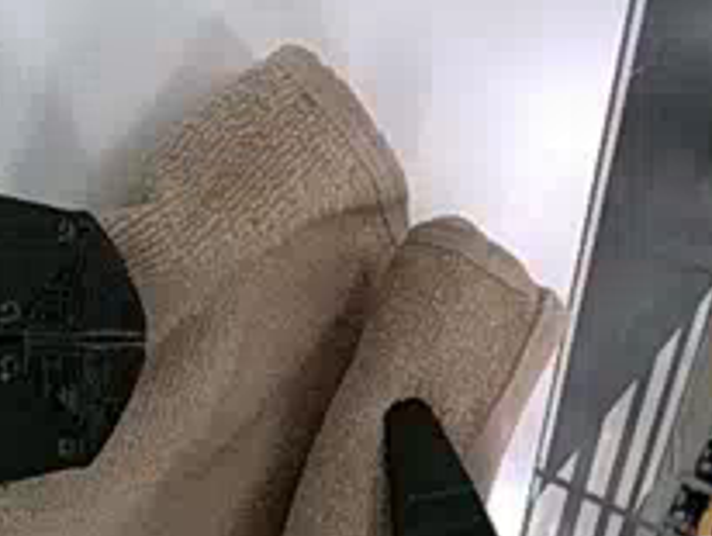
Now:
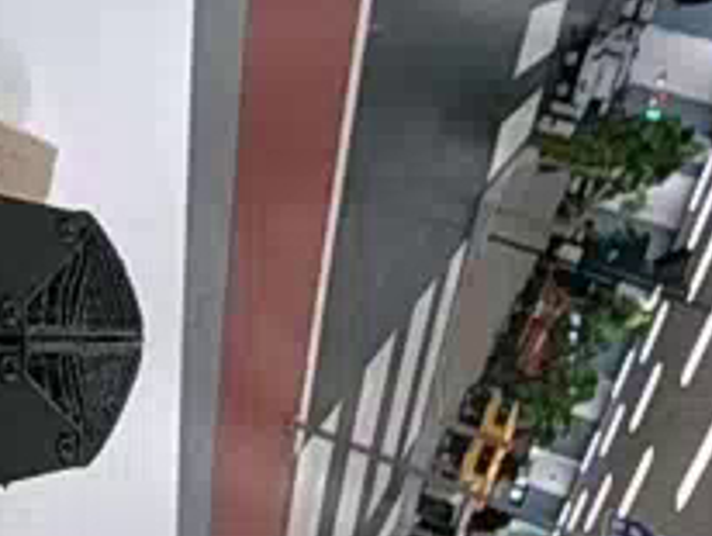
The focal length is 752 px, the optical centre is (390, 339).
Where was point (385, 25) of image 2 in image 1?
[647, 65]
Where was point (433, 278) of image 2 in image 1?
[679, 325]
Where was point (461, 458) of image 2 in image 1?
[698, 517]
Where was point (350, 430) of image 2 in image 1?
[585, 479]
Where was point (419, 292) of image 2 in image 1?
[664, 340]
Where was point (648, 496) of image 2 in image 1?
out of view
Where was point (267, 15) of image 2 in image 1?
hidden
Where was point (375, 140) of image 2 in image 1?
[629, 183]
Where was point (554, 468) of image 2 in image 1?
out of view
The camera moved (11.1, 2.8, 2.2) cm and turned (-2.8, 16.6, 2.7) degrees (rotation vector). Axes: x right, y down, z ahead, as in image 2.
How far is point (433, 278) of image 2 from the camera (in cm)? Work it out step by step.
Same point in image 1: (679, 325)
Lens distortion: small
Without the rotation = (679, 325) rotated by (2.8, -16.6, -2.7) degrees = (447, 282)
Shift in x = 447 − 433 = 14 px
Pixels from centre = 447 − 390 = 57 px
Depth = (focal length × move right − pixels from centre × move ahead) / shift = (752 × 11.1 − 57 × 2.2) / 14 = (8347.2 − 125.4) / 14 = 8221.8 / 14 = 587.3 cm
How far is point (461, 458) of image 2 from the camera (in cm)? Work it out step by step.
Same point in image 1: (698, 517)
Lens distortion: small
Without the rotation = (698, 517) rotated by (2.8, -16.6, -2.7) degrees = (469, 459)
Shift in x = 469 − 461 = 8 px, too small to triangulate
Estimated depth ≈ 905.1 cm
